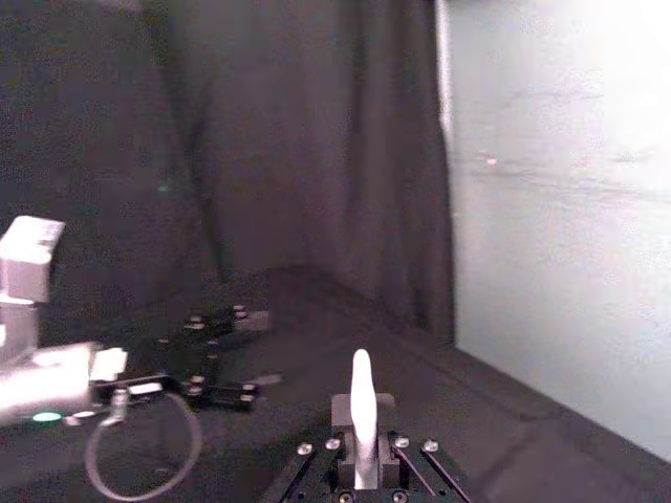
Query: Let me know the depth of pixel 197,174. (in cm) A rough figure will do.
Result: The camera is 76 centimeters from pixel 197,174.
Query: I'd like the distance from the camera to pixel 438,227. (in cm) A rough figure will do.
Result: The depth is 85 centimeters.
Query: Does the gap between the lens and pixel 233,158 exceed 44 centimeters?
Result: yes
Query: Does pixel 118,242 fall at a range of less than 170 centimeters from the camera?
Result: yes
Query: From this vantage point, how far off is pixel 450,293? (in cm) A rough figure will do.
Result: The depth is 91 centimeters.
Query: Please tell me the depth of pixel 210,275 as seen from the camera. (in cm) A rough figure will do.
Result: I'd estimate 83 centimeters.
